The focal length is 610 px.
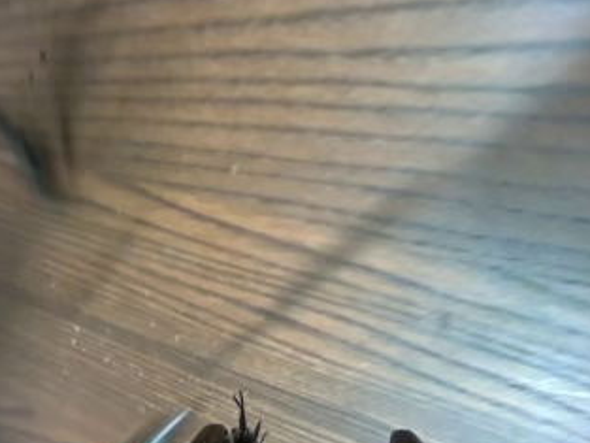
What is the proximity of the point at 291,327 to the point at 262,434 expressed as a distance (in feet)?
0.201

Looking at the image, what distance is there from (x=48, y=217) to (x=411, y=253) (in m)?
0.162

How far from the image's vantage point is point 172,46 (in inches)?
7.34

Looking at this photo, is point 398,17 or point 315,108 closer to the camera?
point 398,17

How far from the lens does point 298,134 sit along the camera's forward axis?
176 millimetres

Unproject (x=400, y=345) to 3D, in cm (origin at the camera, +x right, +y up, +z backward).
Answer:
(3.3, -3.9, -18.8)

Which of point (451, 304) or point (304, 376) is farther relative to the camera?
point (304, 376)

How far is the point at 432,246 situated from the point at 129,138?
0.364ft

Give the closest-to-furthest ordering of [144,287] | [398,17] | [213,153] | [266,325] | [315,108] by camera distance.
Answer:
1. [398,17]
2. [315,108]
3. [213,153]
4. [266,325]
5. [144,287]

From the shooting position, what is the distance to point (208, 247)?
0.707 feet

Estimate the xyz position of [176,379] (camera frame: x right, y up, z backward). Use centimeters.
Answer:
(-5.0, -6.7, -26.1)

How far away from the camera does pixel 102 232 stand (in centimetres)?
24.4

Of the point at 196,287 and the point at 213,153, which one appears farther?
the point at 196,287

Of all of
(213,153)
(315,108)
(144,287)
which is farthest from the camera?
(144,287)

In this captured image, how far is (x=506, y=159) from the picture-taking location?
147 millimetres

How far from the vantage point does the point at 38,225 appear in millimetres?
266

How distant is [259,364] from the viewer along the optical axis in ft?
0.749

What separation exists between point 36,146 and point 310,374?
0.138 m

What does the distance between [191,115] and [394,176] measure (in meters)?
0.070

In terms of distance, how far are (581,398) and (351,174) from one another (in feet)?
0.290

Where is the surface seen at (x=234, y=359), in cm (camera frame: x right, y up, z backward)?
(-2.3, -5.3, -23.4)

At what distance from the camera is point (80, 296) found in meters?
0.272

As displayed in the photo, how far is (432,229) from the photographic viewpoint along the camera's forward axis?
165mm
